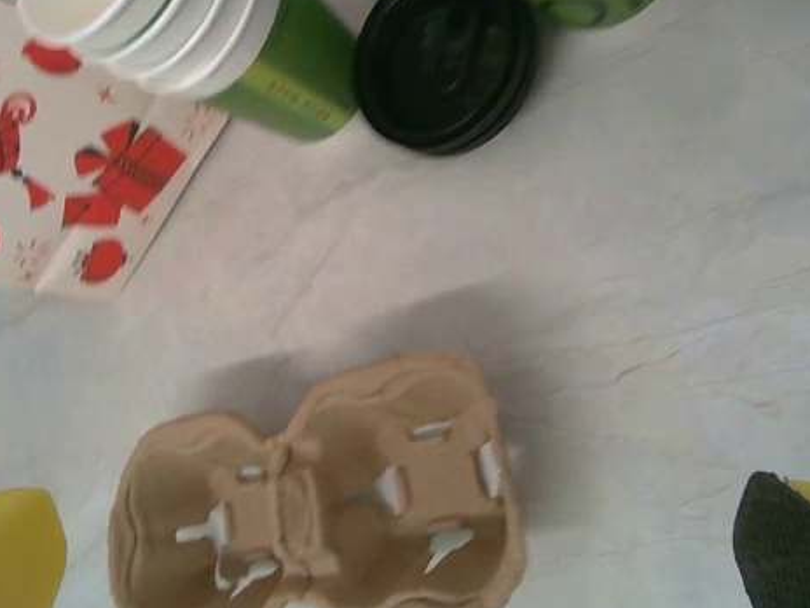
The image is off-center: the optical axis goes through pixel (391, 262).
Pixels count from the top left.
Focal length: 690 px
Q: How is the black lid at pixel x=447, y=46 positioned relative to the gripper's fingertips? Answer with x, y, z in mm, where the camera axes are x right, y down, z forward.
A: [25, -138, 233]
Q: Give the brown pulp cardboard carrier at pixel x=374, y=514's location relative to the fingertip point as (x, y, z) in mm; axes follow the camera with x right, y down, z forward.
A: [-9, 79, 219]
